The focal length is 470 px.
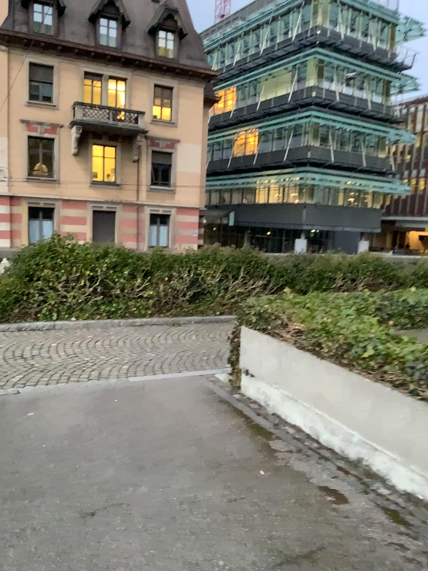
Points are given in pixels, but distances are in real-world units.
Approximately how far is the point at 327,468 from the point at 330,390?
0.54m

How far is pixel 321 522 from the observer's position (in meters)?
2.58

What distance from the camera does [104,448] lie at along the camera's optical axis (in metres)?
3.38

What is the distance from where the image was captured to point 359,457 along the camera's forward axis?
325cm

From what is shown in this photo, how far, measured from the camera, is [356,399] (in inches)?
127

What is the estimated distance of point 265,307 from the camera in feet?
14.5

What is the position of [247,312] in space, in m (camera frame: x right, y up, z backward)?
(0.33, -0.32, -4.53)

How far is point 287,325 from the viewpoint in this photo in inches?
160

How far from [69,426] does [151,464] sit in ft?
3.02

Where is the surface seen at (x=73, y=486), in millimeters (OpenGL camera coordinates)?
(-843, -1249, -2859)

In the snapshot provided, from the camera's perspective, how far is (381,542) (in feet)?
8.00

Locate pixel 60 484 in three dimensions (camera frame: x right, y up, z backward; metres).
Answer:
(-0.93, -1.25, -2.88)

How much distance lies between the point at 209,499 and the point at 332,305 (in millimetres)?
2122

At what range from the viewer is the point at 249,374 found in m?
4.51

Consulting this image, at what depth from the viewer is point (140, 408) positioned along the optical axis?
13.7 feet

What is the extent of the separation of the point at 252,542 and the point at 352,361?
4.78 ft

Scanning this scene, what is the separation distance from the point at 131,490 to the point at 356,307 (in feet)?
8.08
